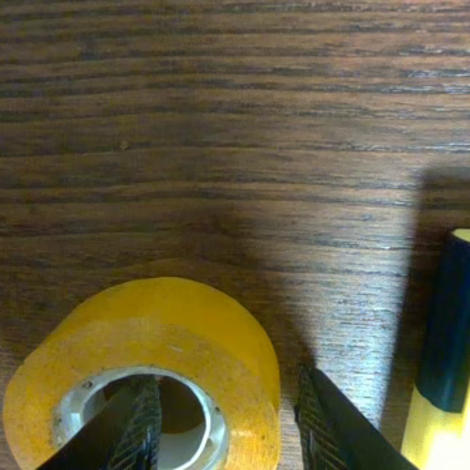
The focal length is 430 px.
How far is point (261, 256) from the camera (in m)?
0.089
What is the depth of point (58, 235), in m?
0.092
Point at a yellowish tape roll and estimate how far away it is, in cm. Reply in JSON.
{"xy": [163, 327], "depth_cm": 7.3}
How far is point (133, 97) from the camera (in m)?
0.082
